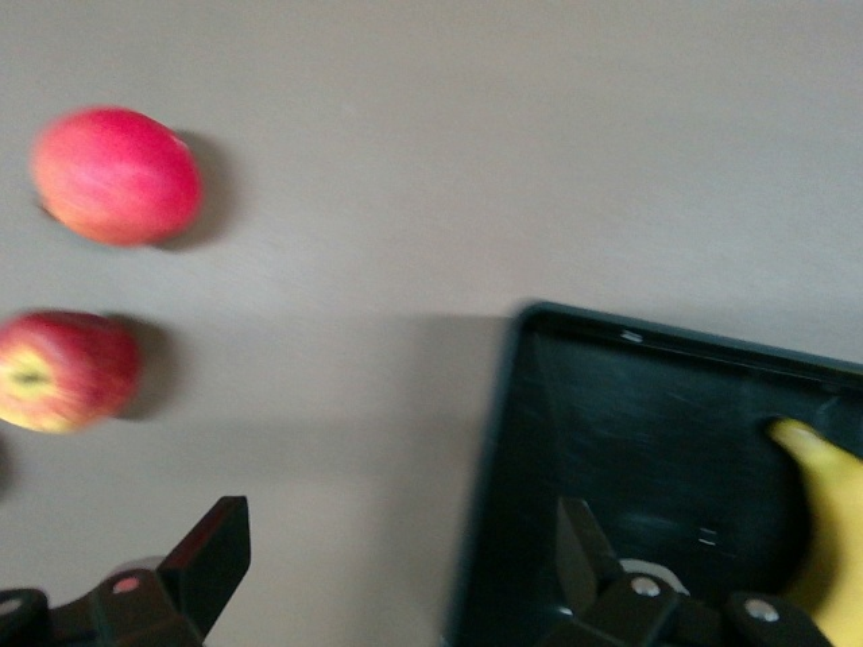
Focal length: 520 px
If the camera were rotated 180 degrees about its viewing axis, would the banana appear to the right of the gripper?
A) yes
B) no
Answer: B
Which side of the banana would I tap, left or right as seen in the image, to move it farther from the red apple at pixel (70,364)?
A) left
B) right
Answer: A
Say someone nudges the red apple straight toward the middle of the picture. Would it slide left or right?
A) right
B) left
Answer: A
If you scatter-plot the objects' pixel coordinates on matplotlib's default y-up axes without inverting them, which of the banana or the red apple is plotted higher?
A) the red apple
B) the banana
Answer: B
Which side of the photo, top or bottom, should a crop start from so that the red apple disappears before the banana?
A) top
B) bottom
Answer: A
